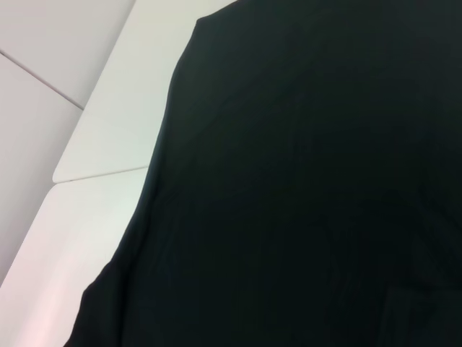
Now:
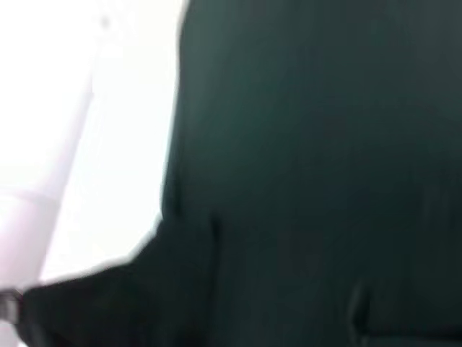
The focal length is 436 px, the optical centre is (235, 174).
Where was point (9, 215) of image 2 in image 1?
out of view
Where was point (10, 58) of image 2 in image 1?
out of view
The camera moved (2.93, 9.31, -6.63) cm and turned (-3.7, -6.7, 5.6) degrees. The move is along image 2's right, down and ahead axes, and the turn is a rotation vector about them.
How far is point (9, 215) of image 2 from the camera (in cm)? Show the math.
In image 1: out of view, so can't triangulate
Estimated depth: about 83.8 cm
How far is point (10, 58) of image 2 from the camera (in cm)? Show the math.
In image 1: out of view, so can't triangulate
Estimated depth: about 87.2 cm
